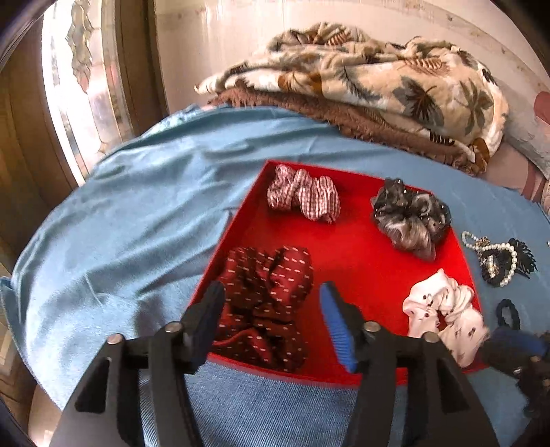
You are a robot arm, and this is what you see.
From the viewpoint of this photo, the folded leaf-print blanket near (378,83) is 35.3 centimetres away.
Between the blue cloth near (138,220) and the folded leaf-print blanket near (378,83), the distance is 54.6 centimetres.
The photo places the dark red dotted scrunchie near (268,306) at a depth of 13.6 centimetres.
